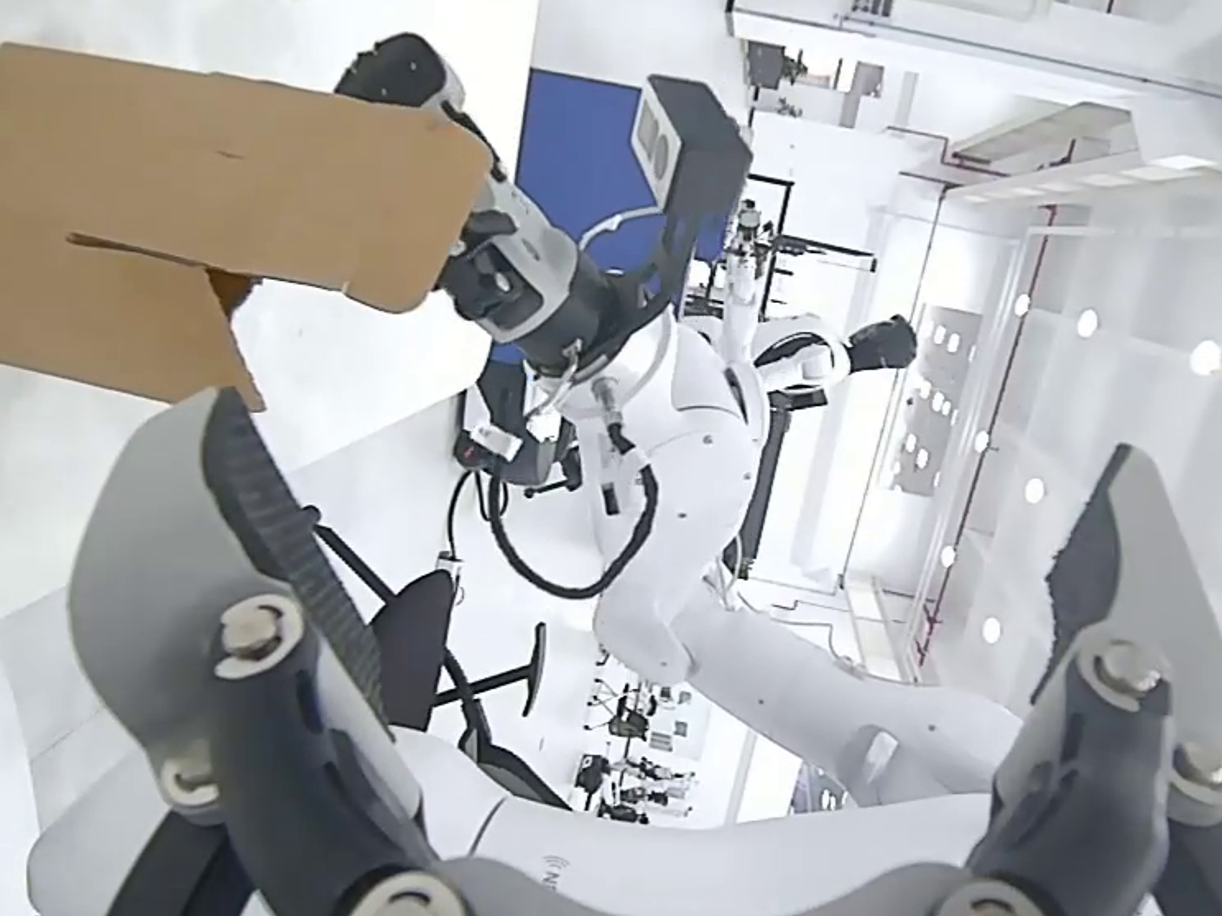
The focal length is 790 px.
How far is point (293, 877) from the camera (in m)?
0.062
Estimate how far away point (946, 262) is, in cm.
689.7
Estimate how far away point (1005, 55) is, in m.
5.513
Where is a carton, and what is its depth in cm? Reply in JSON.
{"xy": [165, 221], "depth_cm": 22.0}
